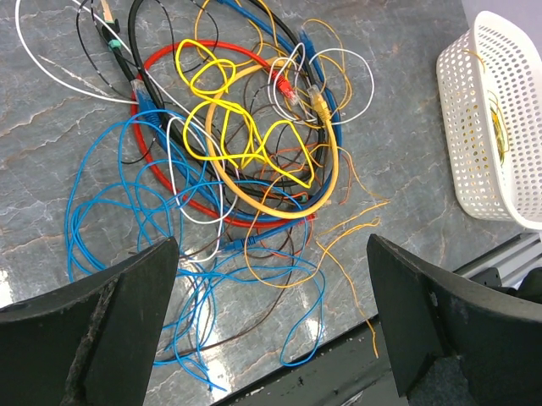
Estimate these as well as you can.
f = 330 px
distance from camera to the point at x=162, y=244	13.2 cm
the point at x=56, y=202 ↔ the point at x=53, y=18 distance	16.2 cm
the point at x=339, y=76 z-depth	45.3 cm
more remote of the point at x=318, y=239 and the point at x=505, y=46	The point at x=505, y=46
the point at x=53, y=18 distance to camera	28.4 cm
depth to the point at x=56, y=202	26.4 cm
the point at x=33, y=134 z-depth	26.3 cm
